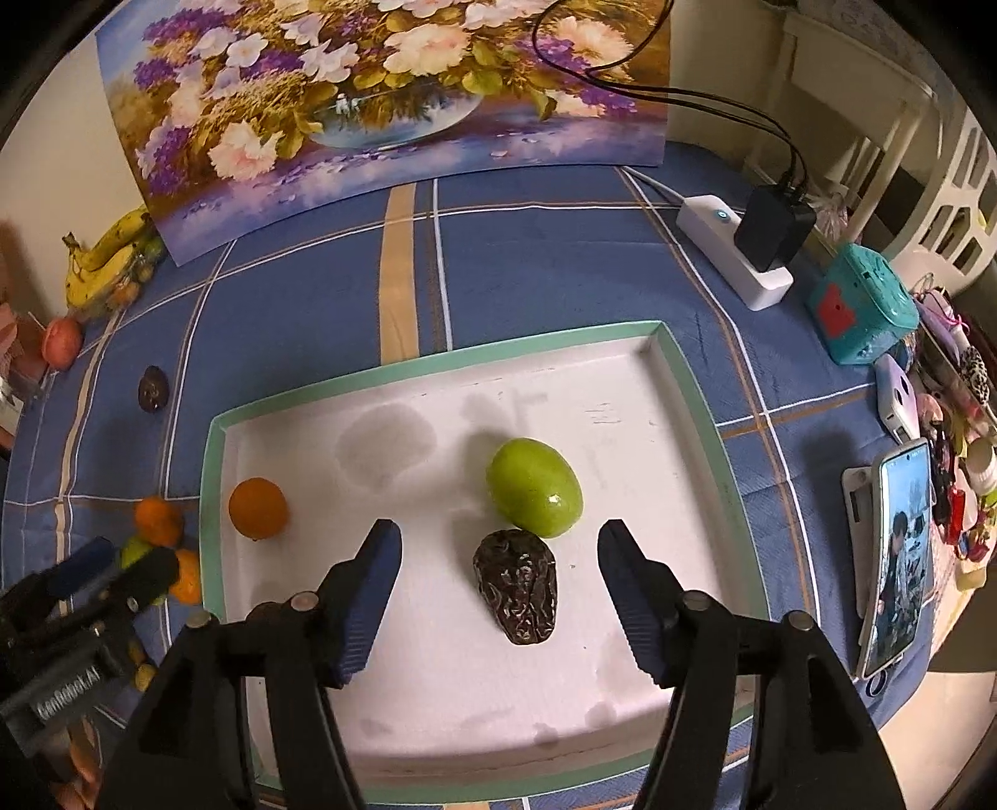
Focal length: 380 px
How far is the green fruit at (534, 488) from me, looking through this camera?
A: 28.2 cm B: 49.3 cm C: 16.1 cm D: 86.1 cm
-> C
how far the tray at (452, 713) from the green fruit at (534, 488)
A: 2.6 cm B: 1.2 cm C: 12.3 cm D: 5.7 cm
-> C
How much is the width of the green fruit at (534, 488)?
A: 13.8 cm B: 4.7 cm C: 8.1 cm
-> B
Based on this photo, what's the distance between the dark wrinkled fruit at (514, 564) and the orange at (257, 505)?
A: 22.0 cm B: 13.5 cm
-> B
